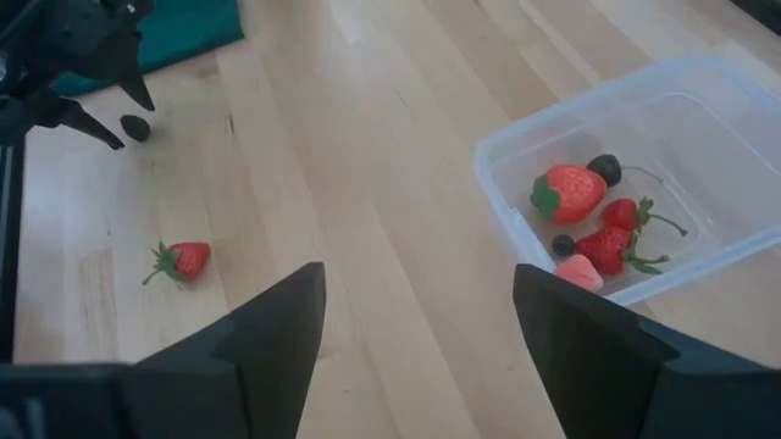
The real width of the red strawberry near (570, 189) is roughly 45mm.
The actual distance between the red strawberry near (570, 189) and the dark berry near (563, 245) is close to 44mm.
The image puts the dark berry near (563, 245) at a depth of 293mm.
